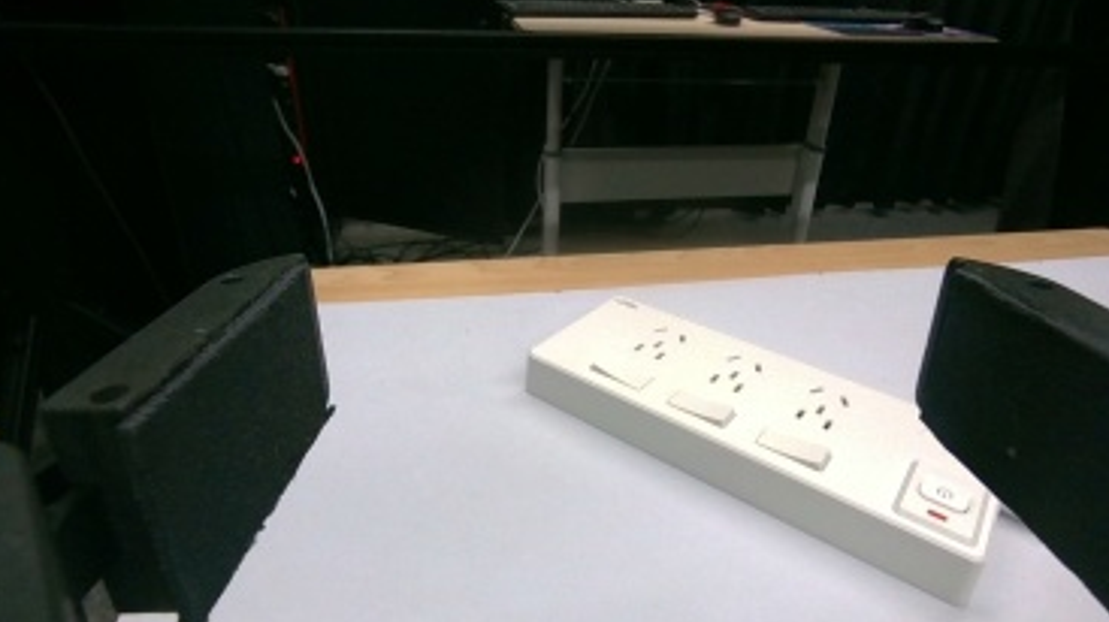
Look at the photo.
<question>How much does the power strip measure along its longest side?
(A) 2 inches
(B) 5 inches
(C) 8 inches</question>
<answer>(C)</answer>
